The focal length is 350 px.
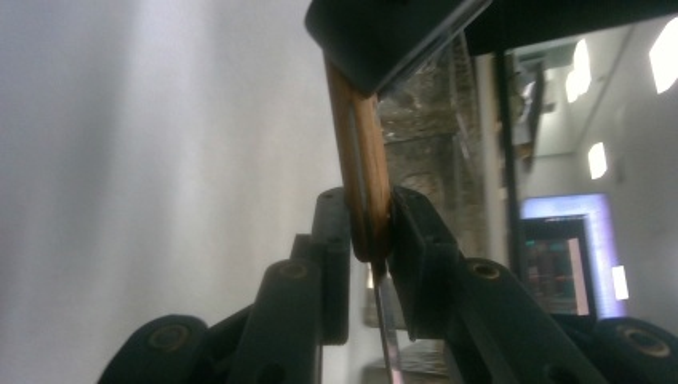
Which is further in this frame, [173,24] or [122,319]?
[173,24]

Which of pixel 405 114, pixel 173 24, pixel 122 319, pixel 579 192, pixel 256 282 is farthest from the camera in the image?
pixel 579 192

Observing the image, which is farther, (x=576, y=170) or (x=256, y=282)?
(x=576, y=170)

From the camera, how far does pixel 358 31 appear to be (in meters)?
0.063

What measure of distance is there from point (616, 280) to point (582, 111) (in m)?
1.492

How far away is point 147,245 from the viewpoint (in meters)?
0.114

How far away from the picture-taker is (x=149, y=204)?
11.5 centimetres

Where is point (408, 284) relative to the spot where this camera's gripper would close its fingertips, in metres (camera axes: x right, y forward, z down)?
(0.007, -0.035, 0.014)

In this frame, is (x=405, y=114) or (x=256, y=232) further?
(x=405, y=114)

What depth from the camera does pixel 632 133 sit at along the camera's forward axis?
2741 mm

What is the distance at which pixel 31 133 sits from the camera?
0.088m

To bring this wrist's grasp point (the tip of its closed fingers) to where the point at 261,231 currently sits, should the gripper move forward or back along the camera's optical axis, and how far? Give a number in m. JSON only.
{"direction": "forward", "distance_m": 0.054}

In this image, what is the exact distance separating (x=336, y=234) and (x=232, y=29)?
12.7 cm

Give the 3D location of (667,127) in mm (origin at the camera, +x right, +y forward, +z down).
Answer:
(2376, 2497, -469)

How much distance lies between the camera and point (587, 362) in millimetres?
48

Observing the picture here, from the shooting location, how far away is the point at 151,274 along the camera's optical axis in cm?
11.4

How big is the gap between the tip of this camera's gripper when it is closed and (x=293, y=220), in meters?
0.087

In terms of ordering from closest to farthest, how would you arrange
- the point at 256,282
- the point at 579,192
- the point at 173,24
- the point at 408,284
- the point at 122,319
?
the point at 408,284, the point at 122,319, the point at 173,24, the point at 256,282, the point at 579,192

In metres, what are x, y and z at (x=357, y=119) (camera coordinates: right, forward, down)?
(0.004, 0.072, -0.015)

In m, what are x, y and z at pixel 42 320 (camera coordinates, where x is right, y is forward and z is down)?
(-0.074, 0.087, 0.032)

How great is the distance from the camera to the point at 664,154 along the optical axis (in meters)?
2.528

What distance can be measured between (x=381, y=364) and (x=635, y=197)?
341.0 cm

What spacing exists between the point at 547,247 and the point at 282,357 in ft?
5.447

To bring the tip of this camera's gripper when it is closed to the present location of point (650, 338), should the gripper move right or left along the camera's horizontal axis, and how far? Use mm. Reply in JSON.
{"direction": "right", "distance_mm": 41}

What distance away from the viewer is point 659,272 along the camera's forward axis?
8.574 ft

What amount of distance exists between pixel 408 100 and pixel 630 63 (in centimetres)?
342.1

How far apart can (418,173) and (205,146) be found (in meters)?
0.177
